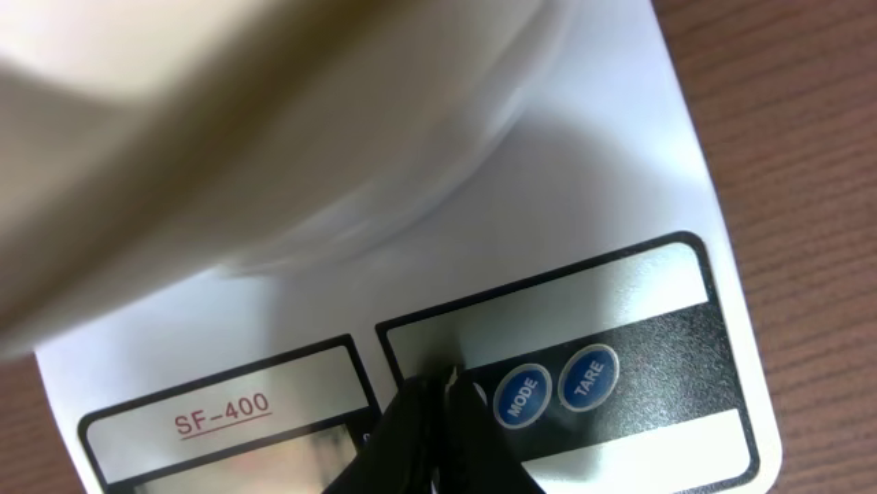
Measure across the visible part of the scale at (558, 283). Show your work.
Actual size ≈ 15.0 cm
Opposite edges: (53, 407), (726, 233)
Apparent size = √((726 − 53)² + (407 − 233)²) = 695 px
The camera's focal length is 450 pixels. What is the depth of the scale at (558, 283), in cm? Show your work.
Distance = focal length × actual size / apparent size = 450 × 15.0 / 695 = 9.7 cm
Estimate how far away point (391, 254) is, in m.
0.092
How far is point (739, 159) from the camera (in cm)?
10.6
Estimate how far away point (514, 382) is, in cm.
9.3
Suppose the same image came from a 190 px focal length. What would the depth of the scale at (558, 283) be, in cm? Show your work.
Distance = focal length × actual size / apparent size = 190 × 15.0 / 695 = 4.1 cm
